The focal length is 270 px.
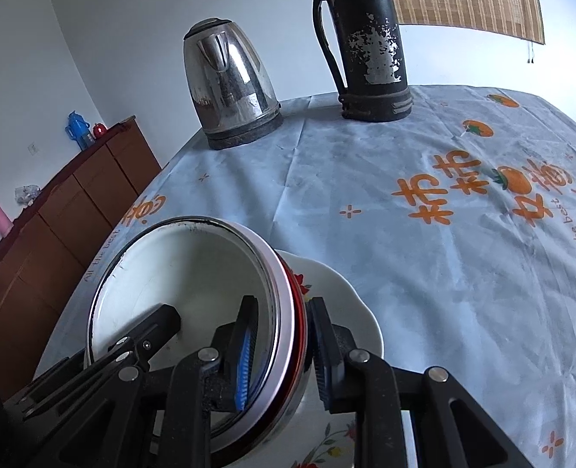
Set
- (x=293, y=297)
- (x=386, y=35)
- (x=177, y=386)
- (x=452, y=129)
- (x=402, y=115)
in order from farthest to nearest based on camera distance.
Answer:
(x=402, y=115), (x=452, y=129), (x=386, y=35), (x=293, y=297), (x=177, y=386)

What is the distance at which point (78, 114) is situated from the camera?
1.679 m

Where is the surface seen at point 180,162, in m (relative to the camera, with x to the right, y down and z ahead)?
(-0.213, -0.144, 0.484)

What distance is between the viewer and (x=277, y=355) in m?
0.084

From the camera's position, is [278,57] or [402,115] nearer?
[402,115]

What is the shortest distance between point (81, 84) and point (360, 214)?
2.836 m

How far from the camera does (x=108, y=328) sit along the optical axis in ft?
0.382

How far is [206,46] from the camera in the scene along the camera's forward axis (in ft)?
1.121

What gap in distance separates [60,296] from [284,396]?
1.970 meters

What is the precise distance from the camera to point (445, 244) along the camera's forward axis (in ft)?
0.654

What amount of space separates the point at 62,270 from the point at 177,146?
1412mm

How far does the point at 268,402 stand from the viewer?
0.247 ft

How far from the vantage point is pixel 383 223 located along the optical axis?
236 mm

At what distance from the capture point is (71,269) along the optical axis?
53.65 inches

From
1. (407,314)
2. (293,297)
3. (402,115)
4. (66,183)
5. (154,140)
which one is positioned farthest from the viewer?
(154,140)

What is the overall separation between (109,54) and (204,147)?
210.6 centimetres

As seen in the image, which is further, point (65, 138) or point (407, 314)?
point (65, 138)

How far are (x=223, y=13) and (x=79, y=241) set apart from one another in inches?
72.30

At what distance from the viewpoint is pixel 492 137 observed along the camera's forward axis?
297 millimetres

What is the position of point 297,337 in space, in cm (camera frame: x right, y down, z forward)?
(0.3, 3.8, 9.2)

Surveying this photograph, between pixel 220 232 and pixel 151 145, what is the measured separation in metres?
2.492

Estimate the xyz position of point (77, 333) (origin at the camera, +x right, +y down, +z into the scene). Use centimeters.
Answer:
(-25.4, 12.1, 22.7)

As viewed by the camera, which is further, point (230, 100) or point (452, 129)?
point (230, 100)
